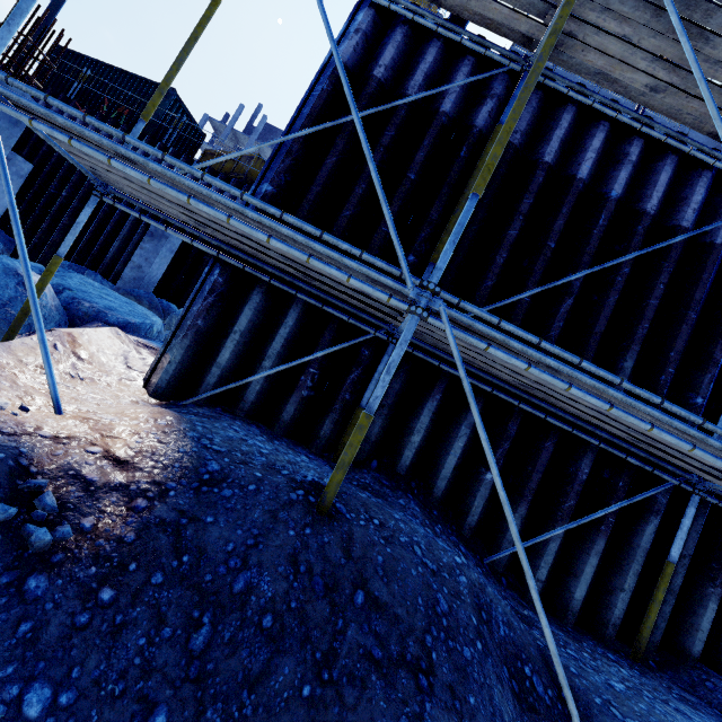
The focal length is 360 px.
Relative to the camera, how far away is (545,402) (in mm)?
4551

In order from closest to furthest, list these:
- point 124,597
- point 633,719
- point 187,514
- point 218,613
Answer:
point 124,597 < point 218,613 < point 187,514 < point 633,719

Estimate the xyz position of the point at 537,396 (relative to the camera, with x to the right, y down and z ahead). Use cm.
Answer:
(223, 45, 455)

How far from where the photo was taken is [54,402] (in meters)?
2.60

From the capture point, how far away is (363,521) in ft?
9.25

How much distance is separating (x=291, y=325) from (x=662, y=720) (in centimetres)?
499

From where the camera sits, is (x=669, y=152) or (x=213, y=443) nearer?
(x=213, y=443)

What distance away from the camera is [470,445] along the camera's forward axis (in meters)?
4.45

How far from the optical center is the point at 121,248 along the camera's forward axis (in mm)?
12625

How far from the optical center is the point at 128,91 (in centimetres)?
1343

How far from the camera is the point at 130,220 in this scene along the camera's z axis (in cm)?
1263

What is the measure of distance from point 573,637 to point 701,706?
4.32 ft

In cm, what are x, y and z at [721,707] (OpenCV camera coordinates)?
(376, 362, 377)

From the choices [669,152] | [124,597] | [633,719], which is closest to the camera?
[124,597]

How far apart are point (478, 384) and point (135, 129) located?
5204mm

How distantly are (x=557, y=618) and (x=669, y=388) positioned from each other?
10.3 ft

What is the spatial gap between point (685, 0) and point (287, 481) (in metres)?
5.94

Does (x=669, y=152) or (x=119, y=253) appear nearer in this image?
(x=669, y=152)

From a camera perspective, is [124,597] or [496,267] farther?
[496,267]

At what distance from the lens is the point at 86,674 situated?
1.46 meters

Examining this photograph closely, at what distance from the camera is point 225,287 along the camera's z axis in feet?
14.6

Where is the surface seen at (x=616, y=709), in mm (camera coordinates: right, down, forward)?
(2032, 2768, 2871)

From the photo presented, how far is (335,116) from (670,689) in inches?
302
